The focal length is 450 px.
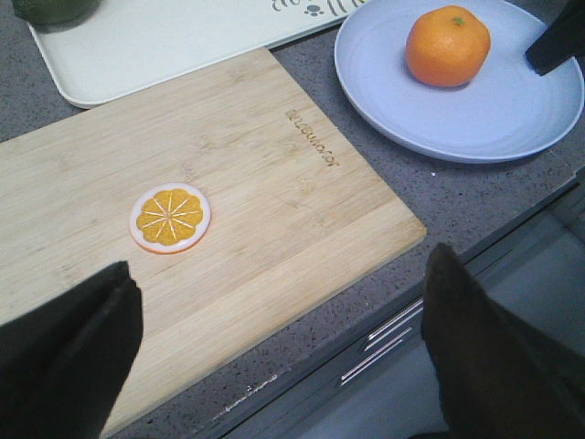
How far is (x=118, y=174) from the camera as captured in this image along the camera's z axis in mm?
346

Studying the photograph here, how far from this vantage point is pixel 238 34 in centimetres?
45.9

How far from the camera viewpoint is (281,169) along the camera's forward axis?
0.36 meters

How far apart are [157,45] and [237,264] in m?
0.26

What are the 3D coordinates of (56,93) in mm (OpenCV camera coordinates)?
(-213, -95, 406)

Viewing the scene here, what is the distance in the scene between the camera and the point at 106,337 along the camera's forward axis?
8.8 centimetres

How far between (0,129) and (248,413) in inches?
12.06

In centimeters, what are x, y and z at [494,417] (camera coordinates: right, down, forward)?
(3.6, 3.8, 8.0)

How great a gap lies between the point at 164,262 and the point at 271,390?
11.1 centimetres

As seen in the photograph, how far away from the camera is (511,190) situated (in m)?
0.37

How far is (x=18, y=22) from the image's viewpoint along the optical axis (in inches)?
17.97

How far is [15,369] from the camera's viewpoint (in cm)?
6.4

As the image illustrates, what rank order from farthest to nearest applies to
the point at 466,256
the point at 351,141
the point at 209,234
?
the point at 351,141 > the point at 466,256 > the point at 209,234

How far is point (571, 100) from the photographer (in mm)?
395

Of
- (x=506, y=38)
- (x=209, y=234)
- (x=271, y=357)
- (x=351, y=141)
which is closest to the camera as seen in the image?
(x=271, y=357)

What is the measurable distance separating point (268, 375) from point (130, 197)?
16.3cm

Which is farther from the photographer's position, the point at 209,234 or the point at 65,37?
the point at 65,37

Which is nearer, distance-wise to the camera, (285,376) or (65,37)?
(285,376)

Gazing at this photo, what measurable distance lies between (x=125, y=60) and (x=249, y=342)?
0.30 meters

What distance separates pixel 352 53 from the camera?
42.7 cm

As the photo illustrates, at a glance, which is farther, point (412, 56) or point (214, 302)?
point (412, 56)

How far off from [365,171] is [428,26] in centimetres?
14.5

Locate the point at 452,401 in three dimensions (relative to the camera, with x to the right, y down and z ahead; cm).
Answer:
(3.3, 4.2, 9.3)
